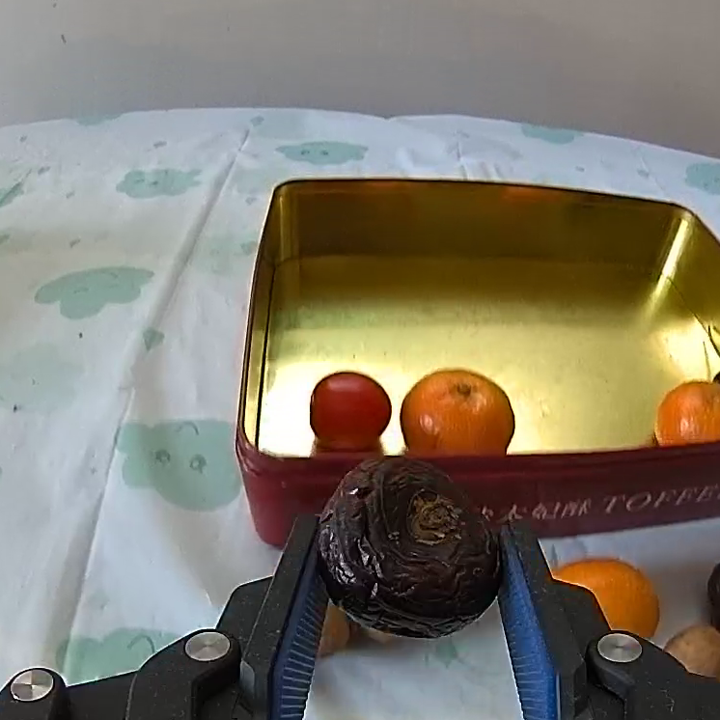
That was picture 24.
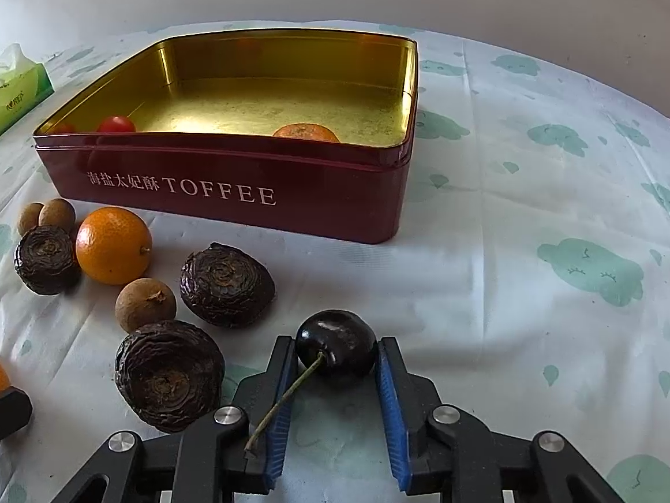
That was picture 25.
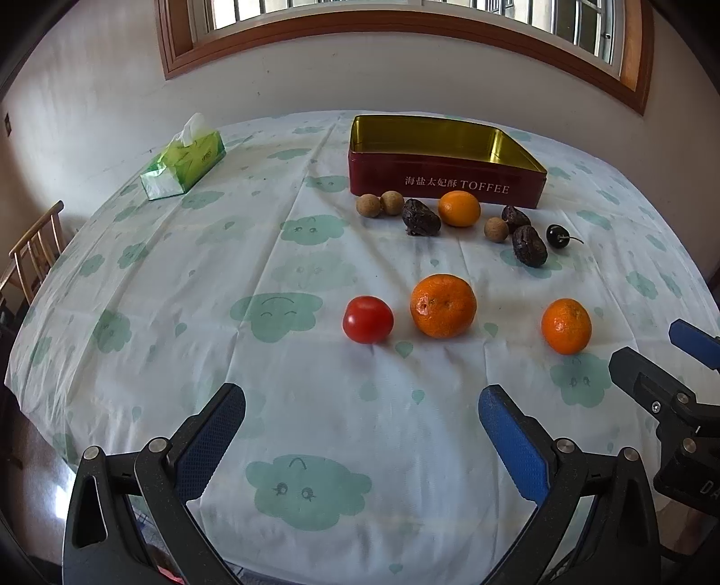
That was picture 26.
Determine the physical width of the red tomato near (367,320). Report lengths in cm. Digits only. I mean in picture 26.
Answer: 3.1
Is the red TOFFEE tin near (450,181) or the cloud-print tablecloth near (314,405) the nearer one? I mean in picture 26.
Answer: cloud-print tablecloth
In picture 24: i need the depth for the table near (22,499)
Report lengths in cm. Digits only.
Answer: 19.3
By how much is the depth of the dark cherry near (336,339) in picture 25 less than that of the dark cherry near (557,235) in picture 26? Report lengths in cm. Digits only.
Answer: 11.5
